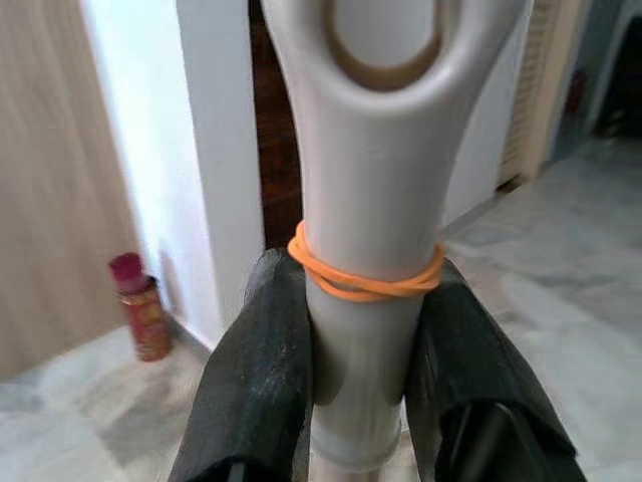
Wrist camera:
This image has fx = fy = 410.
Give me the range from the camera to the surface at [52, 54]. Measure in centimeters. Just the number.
93.7
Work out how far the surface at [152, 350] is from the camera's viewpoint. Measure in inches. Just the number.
45.4
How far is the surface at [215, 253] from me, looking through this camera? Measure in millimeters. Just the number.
911
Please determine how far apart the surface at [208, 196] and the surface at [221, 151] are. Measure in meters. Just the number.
0.097
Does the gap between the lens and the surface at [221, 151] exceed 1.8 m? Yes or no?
No
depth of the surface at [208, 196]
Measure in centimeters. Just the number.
85.1
